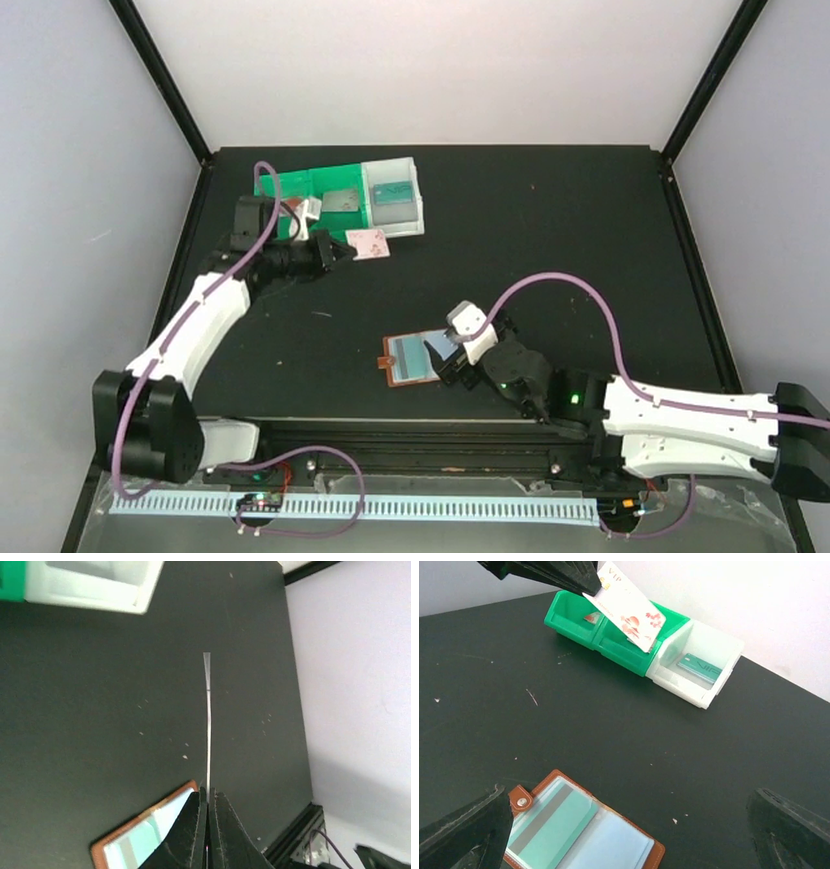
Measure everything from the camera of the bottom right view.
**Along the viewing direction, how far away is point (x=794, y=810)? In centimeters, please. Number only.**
7.5

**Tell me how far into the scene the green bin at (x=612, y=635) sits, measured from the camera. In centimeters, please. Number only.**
50.4

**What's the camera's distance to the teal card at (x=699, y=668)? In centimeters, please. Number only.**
52.5

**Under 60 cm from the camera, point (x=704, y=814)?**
Yes.

